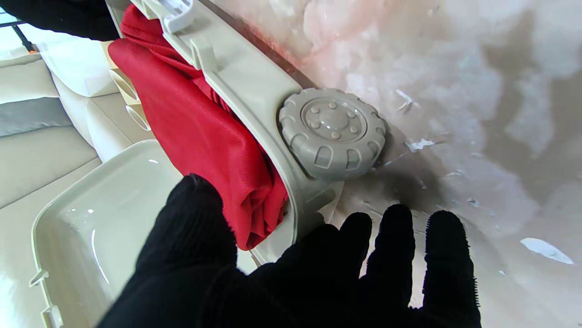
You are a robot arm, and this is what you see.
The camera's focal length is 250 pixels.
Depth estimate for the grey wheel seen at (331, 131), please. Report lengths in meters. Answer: 0.117
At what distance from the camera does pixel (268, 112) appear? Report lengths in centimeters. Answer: 12.1
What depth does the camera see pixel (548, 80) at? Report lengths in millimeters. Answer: 83
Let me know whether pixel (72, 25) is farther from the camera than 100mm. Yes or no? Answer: yes
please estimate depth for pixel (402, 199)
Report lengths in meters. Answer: 0.157
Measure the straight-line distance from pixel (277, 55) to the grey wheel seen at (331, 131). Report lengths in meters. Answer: 0.097
